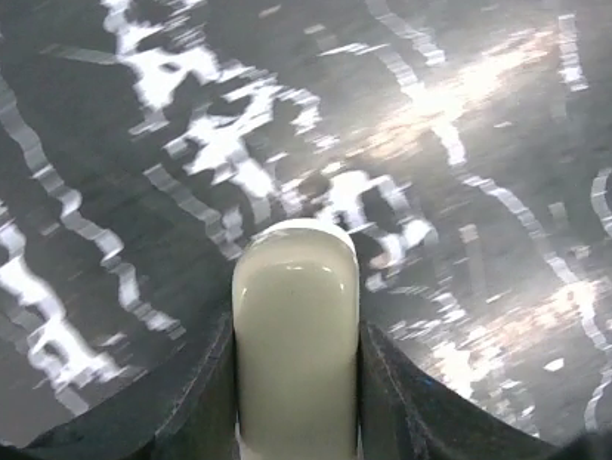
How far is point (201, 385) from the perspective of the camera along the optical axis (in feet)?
0.324

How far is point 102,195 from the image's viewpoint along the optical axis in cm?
22.8

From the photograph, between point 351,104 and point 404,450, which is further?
point 351,104

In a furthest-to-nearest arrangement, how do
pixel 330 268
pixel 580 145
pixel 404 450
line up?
1. pixel 580 145
2. pixel 330 268
3. pixel 404 450

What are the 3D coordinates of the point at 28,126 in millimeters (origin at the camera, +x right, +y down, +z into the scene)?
(-109, -40, 228)

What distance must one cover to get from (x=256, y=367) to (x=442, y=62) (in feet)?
0.461

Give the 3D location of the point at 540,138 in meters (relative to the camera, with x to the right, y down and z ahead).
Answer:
(0.086, -0.033, 0.213)

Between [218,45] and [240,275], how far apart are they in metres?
0.125

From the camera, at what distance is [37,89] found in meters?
0.227

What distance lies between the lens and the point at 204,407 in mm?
99

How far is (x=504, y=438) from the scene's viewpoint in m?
0.072

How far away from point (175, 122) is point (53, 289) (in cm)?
8.4

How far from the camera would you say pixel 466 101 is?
21.5 centimetres

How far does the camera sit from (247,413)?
0.421ft

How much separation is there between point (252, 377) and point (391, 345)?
0.104ft

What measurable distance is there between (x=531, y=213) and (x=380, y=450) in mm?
147

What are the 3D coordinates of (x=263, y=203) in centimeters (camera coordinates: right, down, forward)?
(-1.6, -1.0, 22.3)

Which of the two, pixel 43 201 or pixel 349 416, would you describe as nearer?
pixel 349 416

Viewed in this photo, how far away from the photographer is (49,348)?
23.4cm

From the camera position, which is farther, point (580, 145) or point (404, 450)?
point (580, 145)

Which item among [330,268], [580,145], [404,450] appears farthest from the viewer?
[580,145]

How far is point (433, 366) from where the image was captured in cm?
22.2

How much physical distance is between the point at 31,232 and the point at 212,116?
0.087 metres
